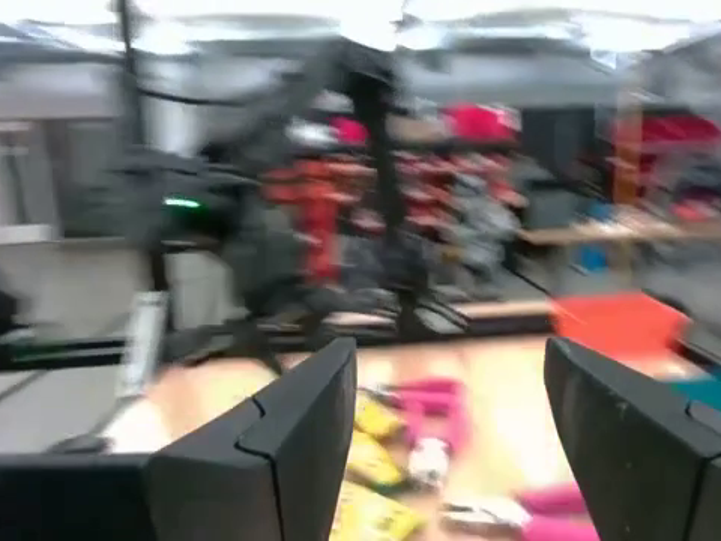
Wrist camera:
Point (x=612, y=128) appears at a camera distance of 3702 mm.
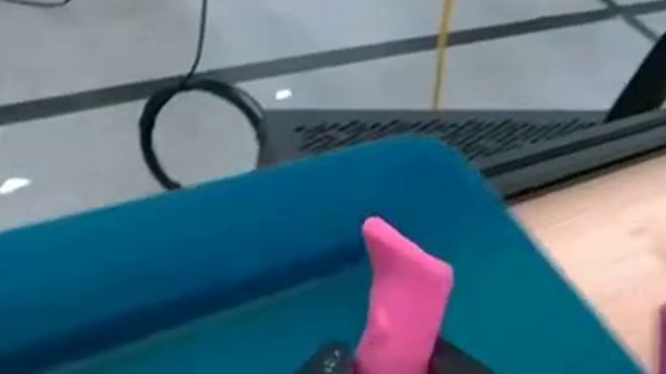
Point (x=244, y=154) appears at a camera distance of 1431 mm.
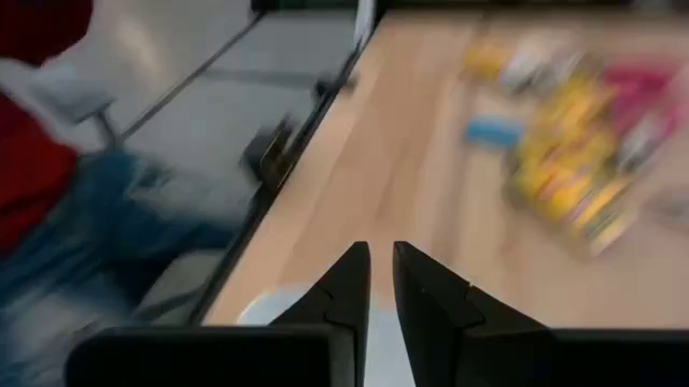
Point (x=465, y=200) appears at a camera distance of 329 mm.
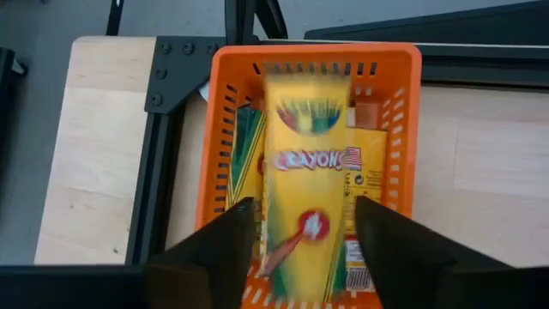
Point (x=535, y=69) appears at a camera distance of 169 mm.
